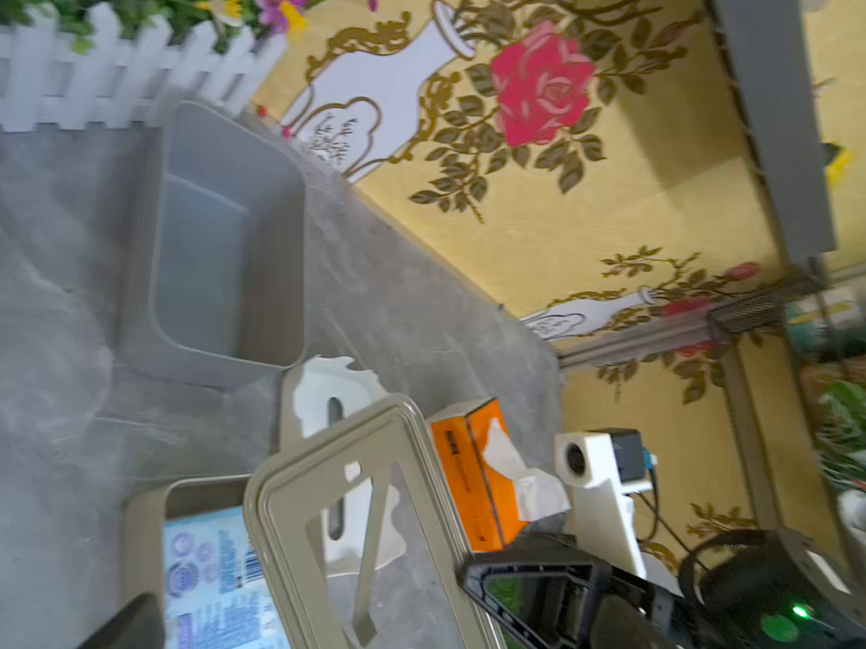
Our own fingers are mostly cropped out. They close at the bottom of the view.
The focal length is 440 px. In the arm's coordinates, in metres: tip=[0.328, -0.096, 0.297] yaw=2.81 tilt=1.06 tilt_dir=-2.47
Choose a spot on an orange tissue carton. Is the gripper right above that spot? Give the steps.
Orange tissue carton: pixel (470, 481)
Spot straight below the gripper: (71, 572)
Error right in the image ~ 0.365 m
Error up in the image ~ 0.080 m
Image right, in the arm's axes = (cos(yaw), sin(yaw)) = (cos(2.81), sin(2.81)) = (-0.946, 0.326)
Image up, in the arm's axes = (-sin(yaw), cos(yaw)) = (-0.326, -0.946)
Move = error right * image right + error up * image up = 0.365 * (-0.946, 0.326) + 0.080 * (-0.326, -0.946) = (-0.371, 0.043) m
New position = tip + move = (0.328, -0.096) + (-0.371, 0.043) = (-0.043, -0.053) m
Length of the move = sqrt((-0.371)**2 + 0.043**2) = 0.373 m
Lined up (within 0.02 m)? 0.373 >= 0.02, so no
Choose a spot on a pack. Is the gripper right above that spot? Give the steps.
Pack: pixel (222, 625)
Spot straight below the gripper: (71, 572)
Error right in the image ~ 0.083 m
Error up in the image ~ -0.032 m
Image right, in the arm's axes = (cos(yaw), sin(yaw)) = (cos(2.81), sin(2.81)) = (-0.946, 0.326)
Image up, in the arm's axes = (-sin(yaw), cos(yaw)) = (-0.326, -0.946)
Move = error right * image right + error up * image up = 0.083 * (-0.946, 0.326) + (-0.032) * (-0.326, -0.946) = (-0.068, 0.057) m
New position = tip + move = (0.328, -0.096) + (-0.068, 0.057) = (0.260, -0.039) m
Length of the move = sqrt((-0.068)**2 + 0.057**2) = 0.089 m
Lined up (within 0.02 m)? 0.089 >= 0.02, so no
